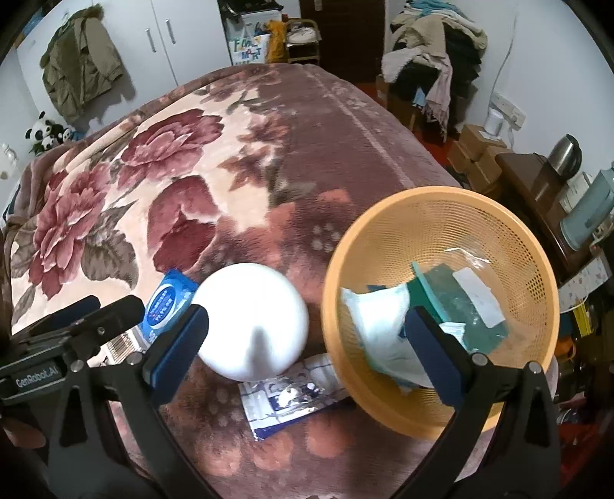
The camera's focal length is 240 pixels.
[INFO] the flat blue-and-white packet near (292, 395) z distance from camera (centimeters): 24.1
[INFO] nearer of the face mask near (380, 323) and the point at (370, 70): face mask near (380, 323)
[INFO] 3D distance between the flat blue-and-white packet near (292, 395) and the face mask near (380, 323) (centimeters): 14.0
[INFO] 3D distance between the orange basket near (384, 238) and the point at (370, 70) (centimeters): 240.5
